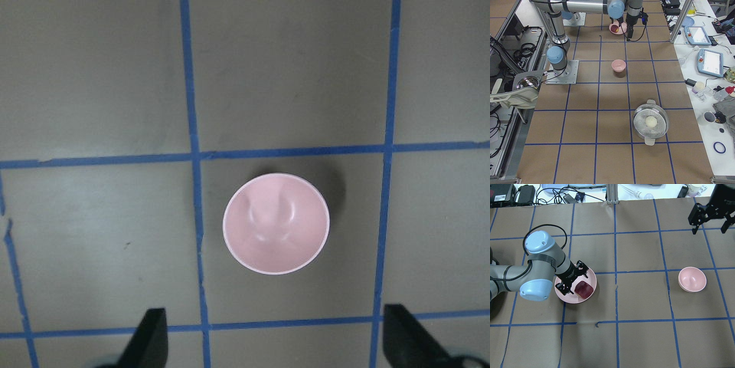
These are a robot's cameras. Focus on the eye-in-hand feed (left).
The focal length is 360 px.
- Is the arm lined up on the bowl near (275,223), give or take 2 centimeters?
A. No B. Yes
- A
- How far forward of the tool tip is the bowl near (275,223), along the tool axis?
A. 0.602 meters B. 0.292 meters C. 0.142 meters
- B
